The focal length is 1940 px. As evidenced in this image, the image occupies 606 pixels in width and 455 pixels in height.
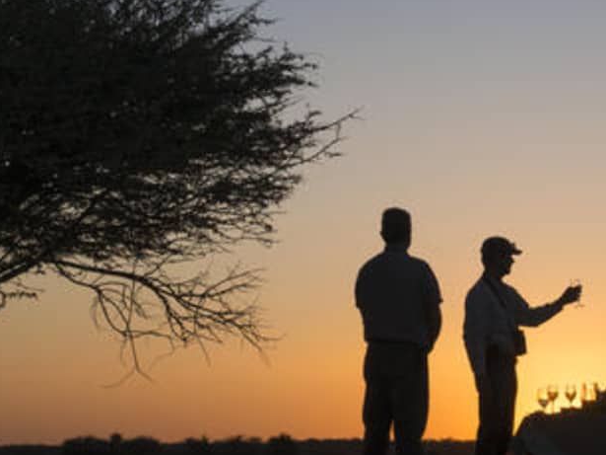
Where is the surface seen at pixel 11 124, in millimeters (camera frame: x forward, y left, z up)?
(17117, 2578, 906)

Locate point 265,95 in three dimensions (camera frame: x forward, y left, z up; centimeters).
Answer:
(1946, 38, 133)

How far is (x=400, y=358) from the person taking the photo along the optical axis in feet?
54.9

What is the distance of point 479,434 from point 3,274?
15.8 feet

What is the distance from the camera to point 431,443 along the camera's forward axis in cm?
6623

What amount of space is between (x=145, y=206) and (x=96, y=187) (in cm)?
114

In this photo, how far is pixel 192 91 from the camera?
1860 cm

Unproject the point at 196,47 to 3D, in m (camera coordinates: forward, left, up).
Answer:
(18.75, 1.03, 1.74)

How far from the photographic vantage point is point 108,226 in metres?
19.1

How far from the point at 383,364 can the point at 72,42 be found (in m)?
4.09

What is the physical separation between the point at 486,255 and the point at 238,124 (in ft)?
10.1

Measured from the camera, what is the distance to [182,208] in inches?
758

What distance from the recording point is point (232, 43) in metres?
19.2

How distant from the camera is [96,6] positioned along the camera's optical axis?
18.4 meters

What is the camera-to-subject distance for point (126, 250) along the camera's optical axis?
19.5 m

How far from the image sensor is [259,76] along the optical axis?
19363 mm

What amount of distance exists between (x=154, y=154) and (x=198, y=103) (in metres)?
1.21

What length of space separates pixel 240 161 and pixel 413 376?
137 inches
